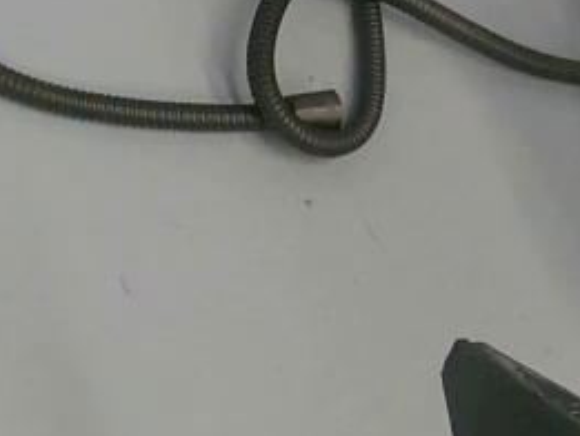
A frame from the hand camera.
(1) Where along the depth axis is pixel [132, 296], counting from the camera?
Solution: I'd estimate 380 millimetres.
(2) Where along the depth axis is pixel [34, 419], counting from the camera?
Solution: I'd estimate 344 millimetres.
(3) Where along the depth axis is pixel [154, 210], counting from the camera?
Solution: I'd estimate 400 millimetres.
(4) Where along the depth axis is pixel [576, 223], counting from the camera?
Solution: I'd estimate 495 millimetres.
